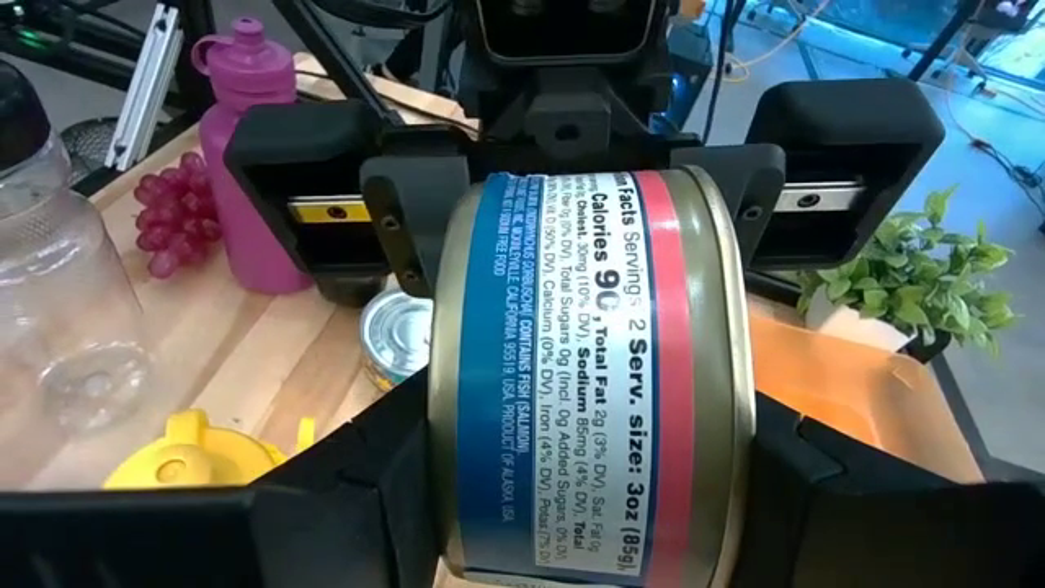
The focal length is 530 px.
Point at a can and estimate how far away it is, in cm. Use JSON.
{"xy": [593, 383], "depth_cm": 7.1}
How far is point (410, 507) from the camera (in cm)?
7.0
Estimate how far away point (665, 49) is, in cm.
15.0
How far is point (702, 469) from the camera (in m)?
0.070
